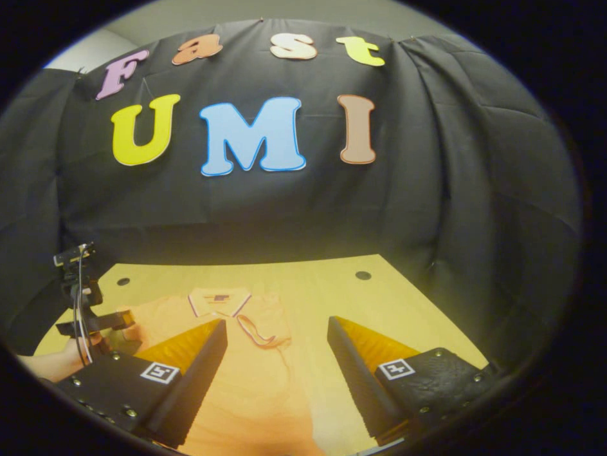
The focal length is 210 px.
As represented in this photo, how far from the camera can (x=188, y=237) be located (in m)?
0.645

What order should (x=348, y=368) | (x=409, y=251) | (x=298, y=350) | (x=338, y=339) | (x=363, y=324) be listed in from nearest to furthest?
1. (x=348, y=368)
2. (x=338, y=339)
3. (x=298, y=350)
4. (x=363, y=324)
5. (x=409, y=251)

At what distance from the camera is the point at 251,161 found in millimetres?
617

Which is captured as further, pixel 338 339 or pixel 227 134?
pixel 227 134

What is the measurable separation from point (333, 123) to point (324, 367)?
76.5 cm

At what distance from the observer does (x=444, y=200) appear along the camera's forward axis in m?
0.687

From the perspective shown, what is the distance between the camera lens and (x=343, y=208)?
71.5 centimetres

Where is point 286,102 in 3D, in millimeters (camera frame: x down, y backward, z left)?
(-480, -569, 39)

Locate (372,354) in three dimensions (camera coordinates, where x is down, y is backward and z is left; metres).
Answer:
(0.078, -0.090, -0.042)

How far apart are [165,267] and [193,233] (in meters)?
0.185

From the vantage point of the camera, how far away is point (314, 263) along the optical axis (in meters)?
0.712

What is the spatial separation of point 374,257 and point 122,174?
1.031 meters

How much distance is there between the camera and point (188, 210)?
62.0 cm

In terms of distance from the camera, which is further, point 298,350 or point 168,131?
point 168,131

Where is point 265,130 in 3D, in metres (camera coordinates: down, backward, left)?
(-0.361, -0.592, 0.113)

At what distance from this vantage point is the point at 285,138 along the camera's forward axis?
61.0 cm

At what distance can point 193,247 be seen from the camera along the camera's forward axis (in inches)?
25.91

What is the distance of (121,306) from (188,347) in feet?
1.756

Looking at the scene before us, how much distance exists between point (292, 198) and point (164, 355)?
632 mm

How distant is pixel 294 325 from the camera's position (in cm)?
42.0

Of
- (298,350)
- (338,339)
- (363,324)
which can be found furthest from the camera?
(363,324)

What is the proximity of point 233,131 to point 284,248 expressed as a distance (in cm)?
49.1

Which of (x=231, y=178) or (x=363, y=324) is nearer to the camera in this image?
(x=363, y=324)
